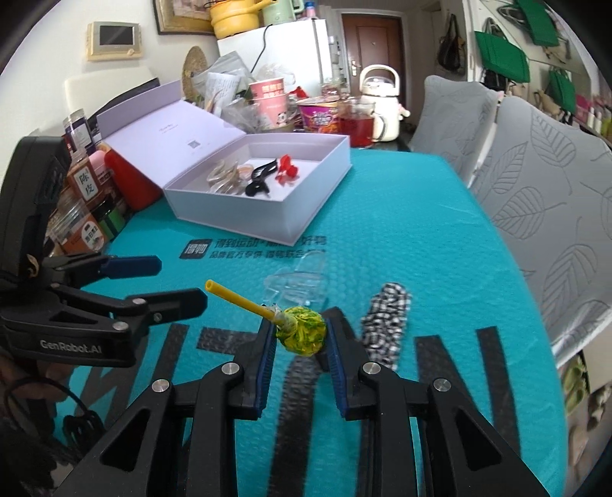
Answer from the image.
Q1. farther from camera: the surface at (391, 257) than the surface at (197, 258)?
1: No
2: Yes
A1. 1

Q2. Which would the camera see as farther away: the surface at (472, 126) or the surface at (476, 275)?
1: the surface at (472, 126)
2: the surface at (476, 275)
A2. 1

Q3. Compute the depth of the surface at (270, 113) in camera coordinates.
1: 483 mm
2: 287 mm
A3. 1

